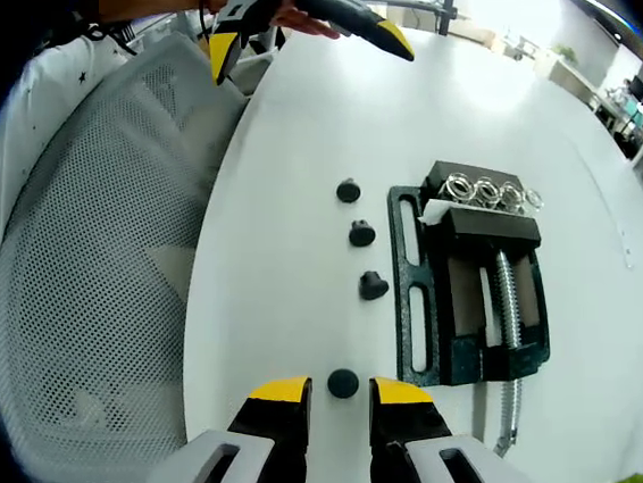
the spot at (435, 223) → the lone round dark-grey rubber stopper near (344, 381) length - 11.4 cm
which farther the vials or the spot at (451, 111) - no vials visible
